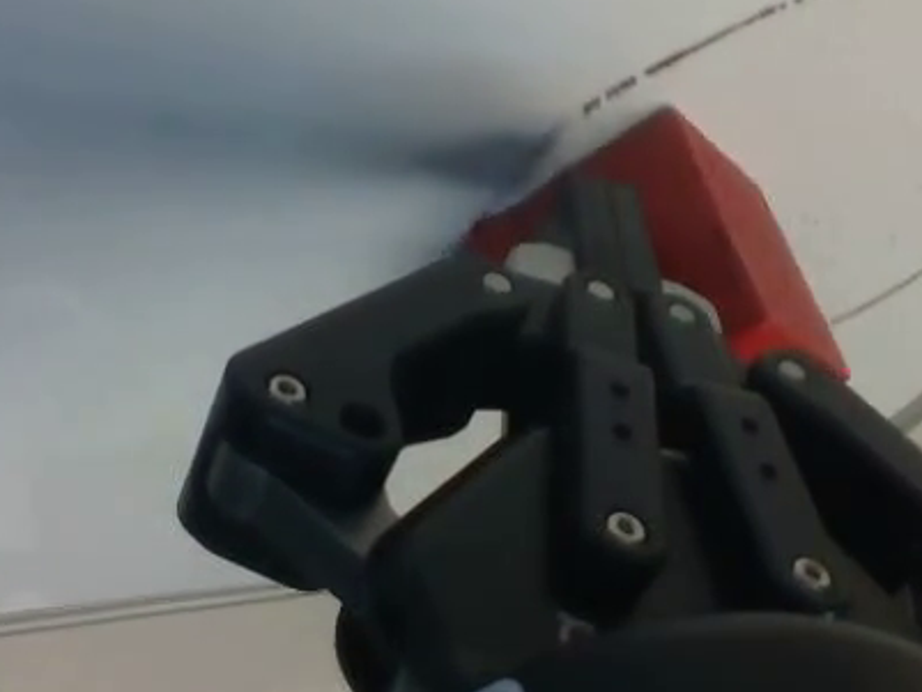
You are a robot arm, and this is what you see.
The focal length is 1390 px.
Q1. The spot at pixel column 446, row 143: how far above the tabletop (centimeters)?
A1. 0.0

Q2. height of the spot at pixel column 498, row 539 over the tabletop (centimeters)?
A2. 10.5

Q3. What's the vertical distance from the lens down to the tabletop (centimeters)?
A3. 14.8

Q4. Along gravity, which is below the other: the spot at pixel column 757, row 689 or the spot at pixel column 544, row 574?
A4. spot at pixel column 544, row 574

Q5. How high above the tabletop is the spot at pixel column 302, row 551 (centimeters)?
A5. 9.6

